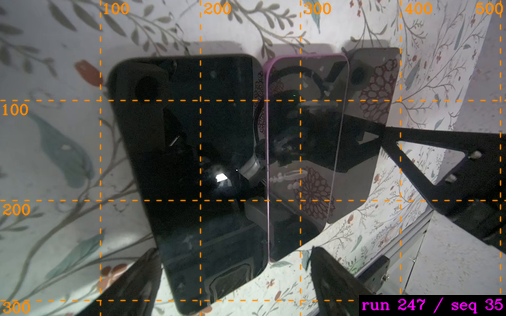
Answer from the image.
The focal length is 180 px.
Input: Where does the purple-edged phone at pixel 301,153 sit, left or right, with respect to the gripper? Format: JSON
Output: {"answer": "right"}
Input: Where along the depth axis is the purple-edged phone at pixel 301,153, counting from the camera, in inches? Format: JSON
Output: {"answer_in": 4.9}
